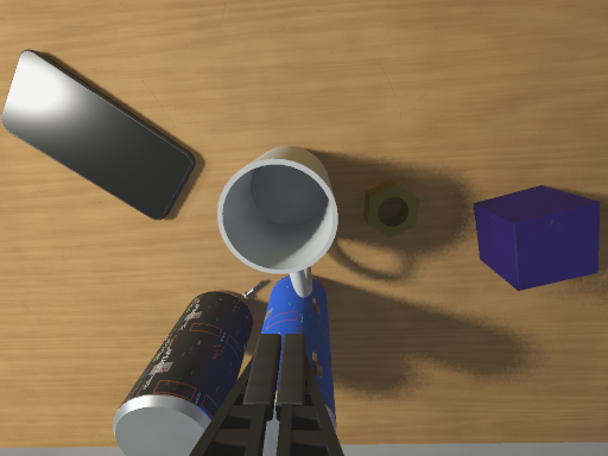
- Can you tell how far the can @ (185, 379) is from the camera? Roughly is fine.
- Approximately 19 cm.
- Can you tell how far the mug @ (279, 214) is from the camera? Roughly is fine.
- Approximately 25 cm.
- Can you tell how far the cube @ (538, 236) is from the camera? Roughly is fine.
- Approximately 20 cm.
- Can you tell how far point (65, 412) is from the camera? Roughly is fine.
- Approximately 35 cm.
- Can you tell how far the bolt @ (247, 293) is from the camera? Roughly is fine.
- Approximately 28 cm.
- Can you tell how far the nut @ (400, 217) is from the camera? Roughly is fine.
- Approximately 24 cm.
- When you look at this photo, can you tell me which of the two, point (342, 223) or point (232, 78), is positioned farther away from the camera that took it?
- Point (342, 223) is the more distant one.
